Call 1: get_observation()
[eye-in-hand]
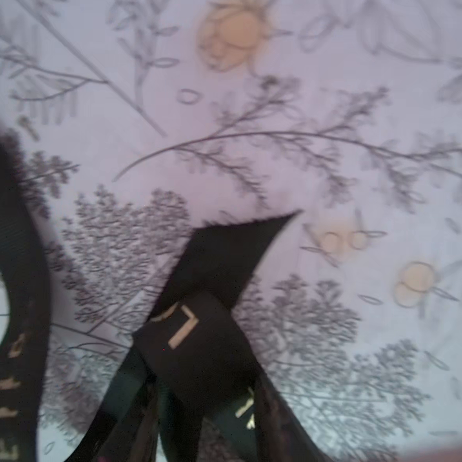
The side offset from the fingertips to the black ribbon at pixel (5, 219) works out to 0.065 m to the left.
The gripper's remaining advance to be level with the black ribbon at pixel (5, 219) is 0.019 m.
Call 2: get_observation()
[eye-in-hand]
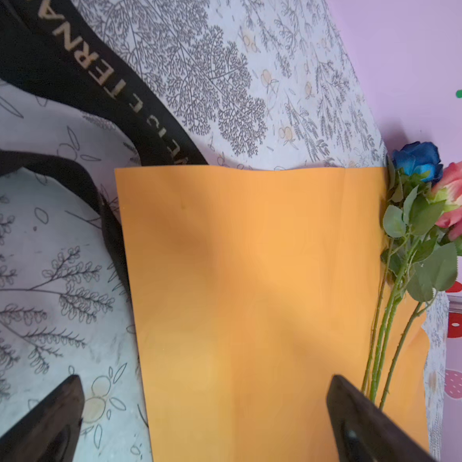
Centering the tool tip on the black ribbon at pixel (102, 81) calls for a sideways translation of 0.048 m to the left.
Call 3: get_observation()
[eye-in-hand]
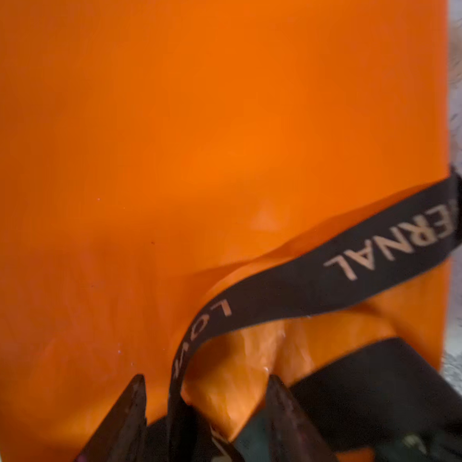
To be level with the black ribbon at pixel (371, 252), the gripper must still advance 0.022 m.
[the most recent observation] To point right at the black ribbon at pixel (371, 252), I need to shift 0.061 m to the right and 0.040 m up.
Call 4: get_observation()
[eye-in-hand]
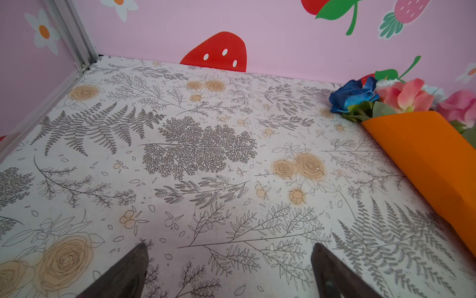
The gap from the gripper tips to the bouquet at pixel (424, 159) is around 0.280 m.
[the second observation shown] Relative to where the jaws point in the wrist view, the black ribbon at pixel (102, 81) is 0.094 m up.
